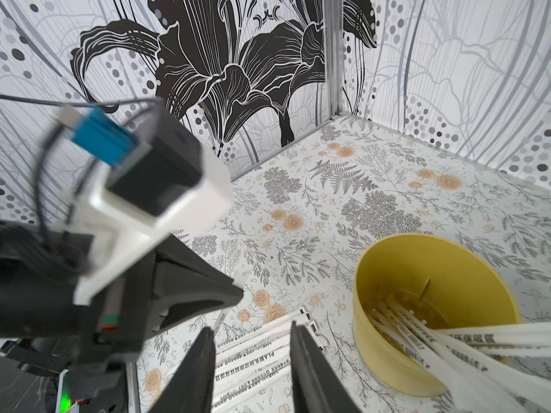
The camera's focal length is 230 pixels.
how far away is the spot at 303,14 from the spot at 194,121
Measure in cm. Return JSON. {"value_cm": 36.4}
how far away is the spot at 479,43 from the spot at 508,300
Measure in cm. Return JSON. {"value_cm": 43.6}
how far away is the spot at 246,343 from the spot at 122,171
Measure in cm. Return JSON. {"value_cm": 34.1}
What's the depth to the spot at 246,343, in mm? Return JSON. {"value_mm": 351}
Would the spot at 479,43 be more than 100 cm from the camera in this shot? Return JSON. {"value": false}
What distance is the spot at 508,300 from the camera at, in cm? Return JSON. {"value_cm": 19.9}
